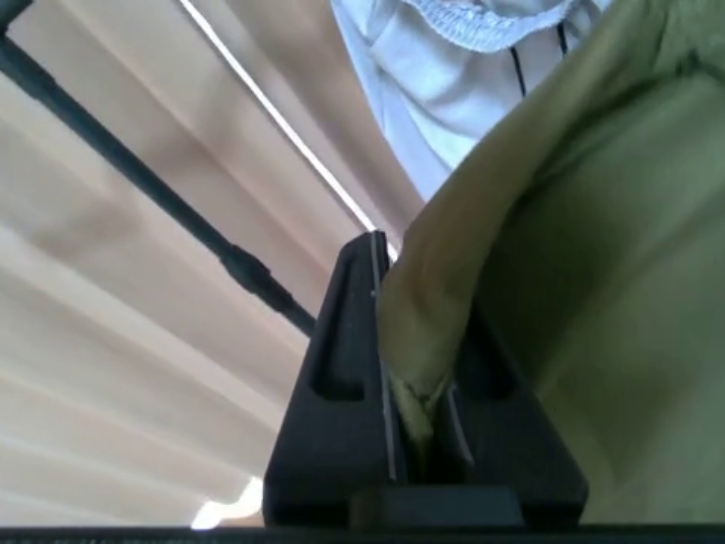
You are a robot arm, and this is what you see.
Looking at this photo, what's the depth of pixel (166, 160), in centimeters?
62.6 cm.

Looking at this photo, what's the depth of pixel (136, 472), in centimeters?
103.2 cm.

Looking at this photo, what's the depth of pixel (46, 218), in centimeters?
62.0 cm.

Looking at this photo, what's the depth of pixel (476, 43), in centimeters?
38.9 cm.

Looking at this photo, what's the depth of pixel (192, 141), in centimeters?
61.6 cm.

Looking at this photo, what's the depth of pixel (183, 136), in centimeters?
61.0 cm.

